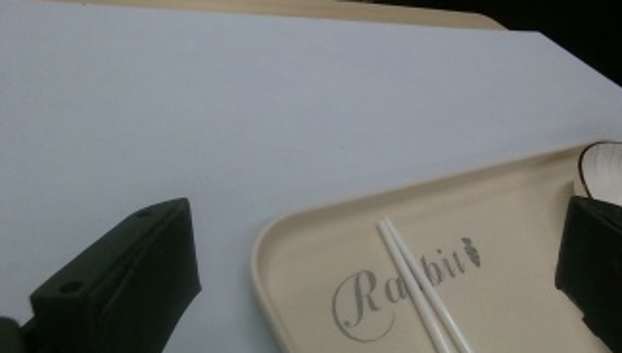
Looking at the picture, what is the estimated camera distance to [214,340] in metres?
0.156

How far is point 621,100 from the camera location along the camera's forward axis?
488mm

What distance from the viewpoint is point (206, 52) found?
31.0 cm

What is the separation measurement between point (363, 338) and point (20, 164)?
6.80 inches

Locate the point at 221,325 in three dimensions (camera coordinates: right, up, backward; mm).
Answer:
(-35, -58, -162)

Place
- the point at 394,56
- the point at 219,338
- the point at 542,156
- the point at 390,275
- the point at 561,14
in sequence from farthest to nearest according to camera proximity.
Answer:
1. the point at 561,14
2. the point at 394,56
3. the point at 542,156
4. the point at 390,275
5. the point at 219,338

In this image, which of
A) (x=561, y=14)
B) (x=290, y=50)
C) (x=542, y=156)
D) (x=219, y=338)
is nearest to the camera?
(x=219, y=338)

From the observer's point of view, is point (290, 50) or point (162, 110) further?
point (290, 50)

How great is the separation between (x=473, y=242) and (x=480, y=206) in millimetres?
36

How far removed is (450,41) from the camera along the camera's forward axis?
1.545 feet

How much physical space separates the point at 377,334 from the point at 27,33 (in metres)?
0.274

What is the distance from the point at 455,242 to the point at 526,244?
0.168ft

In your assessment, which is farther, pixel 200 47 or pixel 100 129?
pixel 200 47

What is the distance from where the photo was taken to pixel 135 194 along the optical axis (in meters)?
0.199

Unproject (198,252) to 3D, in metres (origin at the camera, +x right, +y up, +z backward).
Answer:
(-0.049, -0.034, -0.185)

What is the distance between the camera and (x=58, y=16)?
0.962 feet

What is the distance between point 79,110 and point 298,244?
0.464ft

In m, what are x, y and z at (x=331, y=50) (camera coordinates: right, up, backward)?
(0.018, 0.110, -0.369)

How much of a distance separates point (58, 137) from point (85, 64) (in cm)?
7.0

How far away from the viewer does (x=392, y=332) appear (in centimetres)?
17.4

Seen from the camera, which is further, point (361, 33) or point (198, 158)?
point (361, 33)

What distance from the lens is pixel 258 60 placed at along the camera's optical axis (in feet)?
1.053

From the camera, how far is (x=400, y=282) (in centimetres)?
19.5
